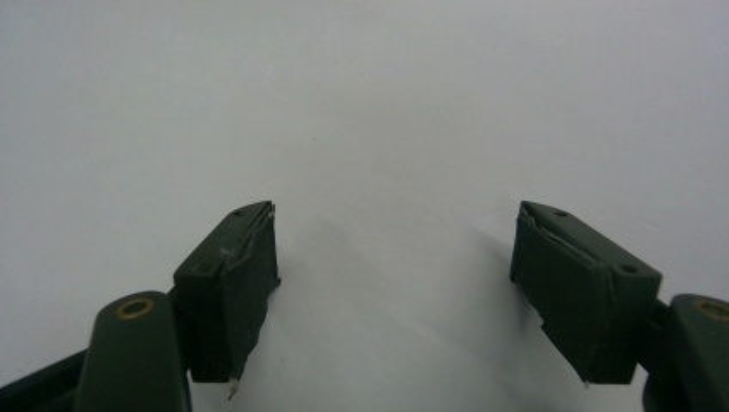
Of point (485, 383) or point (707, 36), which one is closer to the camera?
point (485, 383)

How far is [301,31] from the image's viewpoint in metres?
0.161

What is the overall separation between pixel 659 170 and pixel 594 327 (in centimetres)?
9.5

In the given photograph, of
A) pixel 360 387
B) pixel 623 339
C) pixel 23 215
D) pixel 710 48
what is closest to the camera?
pixel 623 339

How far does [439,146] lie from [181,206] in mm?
88

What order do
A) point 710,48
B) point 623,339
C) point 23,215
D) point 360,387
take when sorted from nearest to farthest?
point 623,339, point 360,387, point 23,215, point 710,48

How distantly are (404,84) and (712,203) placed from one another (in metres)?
0.111

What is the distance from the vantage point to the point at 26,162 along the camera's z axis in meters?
0.128

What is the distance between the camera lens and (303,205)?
11.9cm

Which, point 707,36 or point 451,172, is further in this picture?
point 707,36

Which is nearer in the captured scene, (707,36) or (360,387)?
(360,387)

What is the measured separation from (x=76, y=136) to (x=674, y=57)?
238 mm

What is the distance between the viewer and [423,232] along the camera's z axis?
11.4 centimetres

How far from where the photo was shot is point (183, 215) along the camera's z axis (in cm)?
11.7

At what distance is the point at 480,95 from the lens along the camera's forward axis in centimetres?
14.3

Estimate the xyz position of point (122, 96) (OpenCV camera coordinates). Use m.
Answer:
(-0.093, -0.042, 0.143)

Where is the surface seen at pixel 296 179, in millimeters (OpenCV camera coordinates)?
(-22, -9, 124)

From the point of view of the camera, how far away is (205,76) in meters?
0.148

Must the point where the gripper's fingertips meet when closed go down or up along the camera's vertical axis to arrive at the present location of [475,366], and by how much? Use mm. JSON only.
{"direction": "down", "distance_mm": 35}

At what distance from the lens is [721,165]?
0.128 metres

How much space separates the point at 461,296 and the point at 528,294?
18mm

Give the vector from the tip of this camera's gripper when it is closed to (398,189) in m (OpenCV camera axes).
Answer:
(0.002, -0.012, 0.009)

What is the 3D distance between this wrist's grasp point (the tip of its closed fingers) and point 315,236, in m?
0.024

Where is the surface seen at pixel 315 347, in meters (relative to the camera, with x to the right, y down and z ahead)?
(-0.013, 0.037, 0.098)

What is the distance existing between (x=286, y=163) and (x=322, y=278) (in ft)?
0.140

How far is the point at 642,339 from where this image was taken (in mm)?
62

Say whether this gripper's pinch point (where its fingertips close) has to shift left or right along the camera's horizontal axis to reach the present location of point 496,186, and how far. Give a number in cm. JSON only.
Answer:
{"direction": "right", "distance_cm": 3.5}
